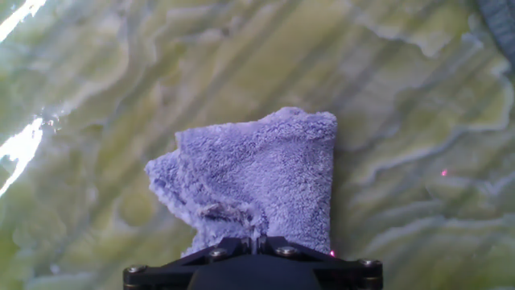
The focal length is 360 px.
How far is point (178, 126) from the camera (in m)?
0.28
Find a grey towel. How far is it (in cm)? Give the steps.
Pixel: (242, 181)
Edges: (151, 182), (332, 179)
Apparent span = sqrt((332 - 151)^2 + (182 - 179)^2) = 181 px
Real span: about 11.7 cm
Depth = focal length * real span / apparent span = 360 * 11.7 / 181 = 23.3 cm
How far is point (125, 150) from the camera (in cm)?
28.6
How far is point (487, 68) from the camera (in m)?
0.28
